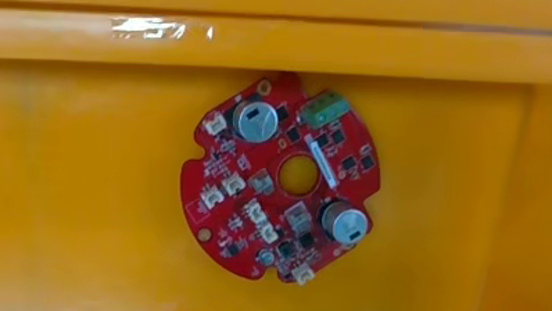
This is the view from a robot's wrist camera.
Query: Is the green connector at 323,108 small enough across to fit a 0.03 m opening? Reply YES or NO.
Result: YES
